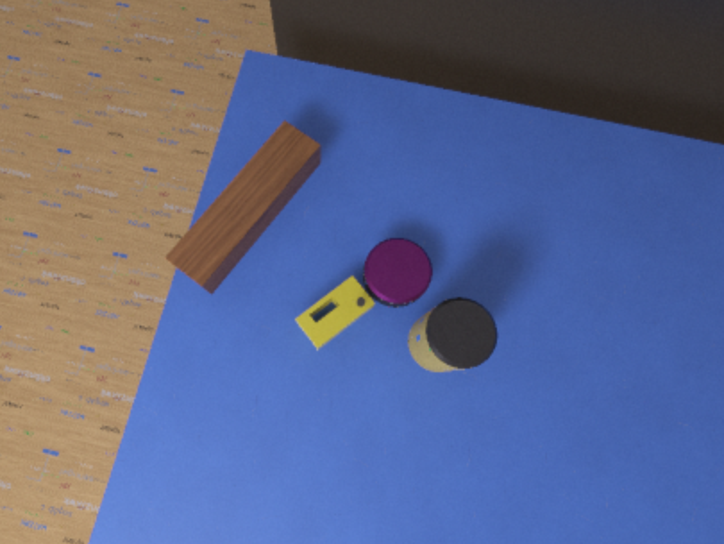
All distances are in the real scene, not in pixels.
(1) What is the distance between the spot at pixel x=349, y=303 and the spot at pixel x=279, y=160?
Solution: 20.3 centimetres
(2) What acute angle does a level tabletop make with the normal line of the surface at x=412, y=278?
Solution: 90°
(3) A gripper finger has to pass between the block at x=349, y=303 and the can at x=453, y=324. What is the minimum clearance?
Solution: 5.5 centimetres
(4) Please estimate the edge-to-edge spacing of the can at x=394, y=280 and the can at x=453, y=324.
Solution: 2.1 centimetres
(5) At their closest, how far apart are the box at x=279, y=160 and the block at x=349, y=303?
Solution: 11.0 centimetres
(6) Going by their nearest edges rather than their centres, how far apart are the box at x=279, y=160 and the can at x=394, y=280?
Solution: 13.3 centimetres
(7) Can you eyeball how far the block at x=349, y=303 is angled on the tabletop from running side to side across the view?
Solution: 39°
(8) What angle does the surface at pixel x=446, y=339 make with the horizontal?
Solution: 0°
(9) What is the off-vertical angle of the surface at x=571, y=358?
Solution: 90°
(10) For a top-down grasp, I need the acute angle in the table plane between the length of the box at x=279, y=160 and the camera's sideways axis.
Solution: 54°
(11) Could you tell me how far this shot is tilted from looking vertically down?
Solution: 16°
